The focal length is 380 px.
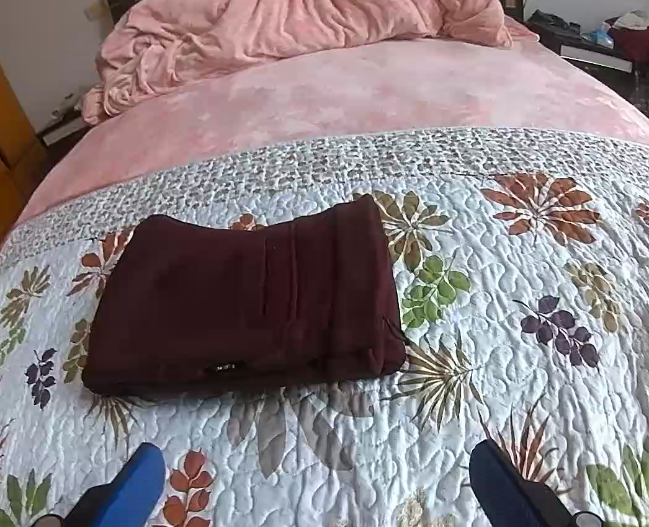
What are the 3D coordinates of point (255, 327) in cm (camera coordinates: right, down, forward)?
(-5.5, 5.1, 29.8)

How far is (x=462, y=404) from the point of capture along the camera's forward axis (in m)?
0.282

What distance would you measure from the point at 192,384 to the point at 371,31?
4.062 ft

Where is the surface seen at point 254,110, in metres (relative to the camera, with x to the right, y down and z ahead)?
(-0.155, -0.355, 0.810)

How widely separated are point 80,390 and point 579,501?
497 millimetres

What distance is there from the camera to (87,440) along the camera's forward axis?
306 millimetres

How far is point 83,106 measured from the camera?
1121mm

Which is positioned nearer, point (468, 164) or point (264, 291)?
point (264, 291)

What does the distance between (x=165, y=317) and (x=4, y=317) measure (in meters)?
0.426

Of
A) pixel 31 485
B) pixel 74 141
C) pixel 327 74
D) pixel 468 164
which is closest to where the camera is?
pixel 31 485

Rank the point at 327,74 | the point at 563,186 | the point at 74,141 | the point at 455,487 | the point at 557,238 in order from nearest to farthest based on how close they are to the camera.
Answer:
the point at 455,487
the point at 557,238
the point at 563,186
the point at 327,74
the point at 74,141

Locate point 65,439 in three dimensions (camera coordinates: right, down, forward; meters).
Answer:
(-0.282, 0.175, 0.307)

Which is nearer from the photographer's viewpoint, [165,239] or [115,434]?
[115,434]

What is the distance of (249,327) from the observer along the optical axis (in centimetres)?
30.1

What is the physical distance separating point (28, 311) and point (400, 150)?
2.068 feet

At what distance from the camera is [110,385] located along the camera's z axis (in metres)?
0.295

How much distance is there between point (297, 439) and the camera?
0.938 ft

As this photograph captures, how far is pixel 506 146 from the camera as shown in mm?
549

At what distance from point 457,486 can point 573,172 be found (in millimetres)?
488

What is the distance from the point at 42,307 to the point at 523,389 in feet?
2.062

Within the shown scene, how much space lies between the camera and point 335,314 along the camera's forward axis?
28.9 centimetres

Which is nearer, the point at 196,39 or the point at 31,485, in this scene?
the point at 31,485

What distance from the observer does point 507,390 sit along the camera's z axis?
0.284m
